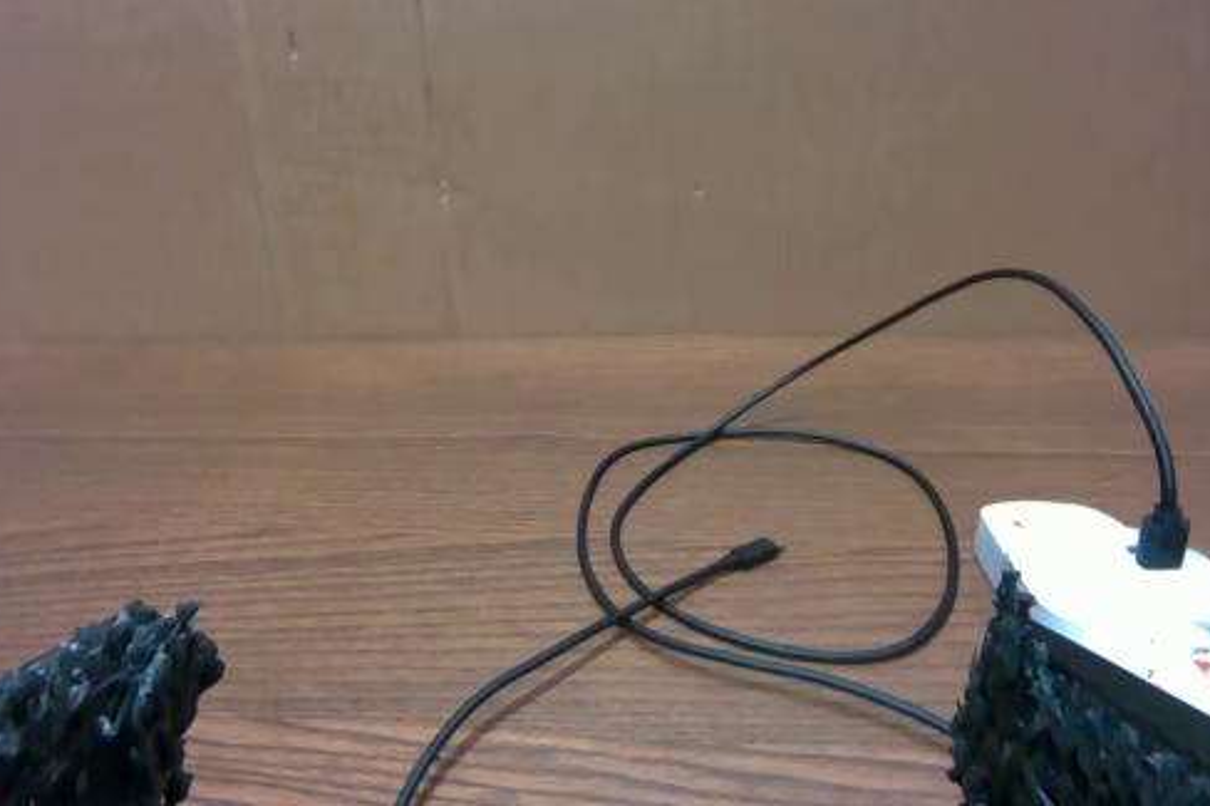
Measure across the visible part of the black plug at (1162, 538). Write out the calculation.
Physical span ≈ 2.2 cm
Edges: (1158, 568), (1167, 509)
Apparent span = √((1167 - 1158)² + (568 - 509)²) = 60 px
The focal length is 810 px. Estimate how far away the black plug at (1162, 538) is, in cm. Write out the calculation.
Depth = focal length × physical span / apparent span = 810 × 2.2 / 60 = 29.7 cm
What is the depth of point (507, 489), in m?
0.452
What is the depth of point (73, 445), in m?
0.525
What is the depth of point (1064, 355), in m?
0.564
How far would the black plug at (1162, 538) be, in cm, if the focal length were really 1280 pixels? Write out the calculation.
Depth = focal length × physical span / apparent span = 1280 × 2.2 / 60 = 46.9 cm
